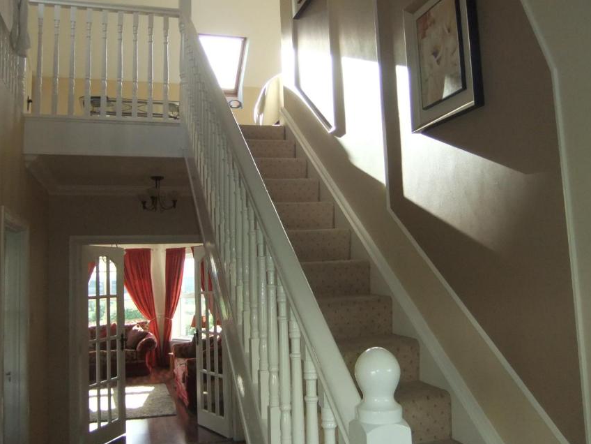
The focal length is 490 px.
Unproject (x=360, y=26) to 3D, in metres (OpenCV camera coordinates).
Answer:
(0.37, -1.11, 2.87)

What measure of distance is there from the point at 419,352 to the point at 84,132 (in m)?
2.66

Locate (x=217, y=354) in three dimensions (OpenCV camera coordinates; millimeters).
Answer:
(-839, 1432, 5262)

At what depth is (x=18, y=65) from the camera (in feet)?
10.4

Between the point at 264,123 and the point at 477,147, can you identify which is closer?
the point at 477,147

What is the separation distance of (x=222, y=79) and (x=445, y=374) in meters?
6.14

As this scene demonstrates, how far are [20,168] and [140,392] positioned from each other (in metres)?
5.35

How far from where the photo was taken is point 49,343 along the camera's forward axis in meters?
4.50

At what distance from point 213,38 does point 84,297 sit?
155 inches

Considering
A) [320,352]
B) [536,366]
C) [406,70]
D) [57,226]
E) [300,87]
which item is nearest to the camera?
[320,352]

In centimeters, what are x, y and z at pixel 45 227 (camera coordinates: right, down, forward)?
(-231, 5, 449)

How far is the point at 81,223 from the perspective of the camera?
15.6 ft

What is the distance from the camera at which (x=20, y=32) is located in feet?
9.51

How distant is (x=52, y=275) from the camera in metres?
4.58

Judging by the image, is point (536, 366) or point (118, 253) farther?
point (118, 253)

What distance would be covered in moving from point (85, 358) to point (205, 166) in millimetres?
2979

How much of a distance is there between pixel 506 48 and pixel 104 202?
13.4 feet

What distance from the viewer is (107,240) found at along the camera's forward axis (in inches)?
190

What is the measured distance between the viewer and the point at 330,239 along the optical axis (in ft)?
9.51

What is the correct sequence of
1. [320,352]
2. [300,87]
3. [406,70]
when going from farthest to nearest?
[300,87]
[406,70]
[320,352]

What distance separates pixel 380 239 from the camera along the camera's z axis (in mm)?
2616

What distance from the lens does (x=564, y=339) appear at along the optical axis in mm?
1497

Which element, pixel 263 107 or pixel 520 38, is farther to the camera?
pixel 263 107
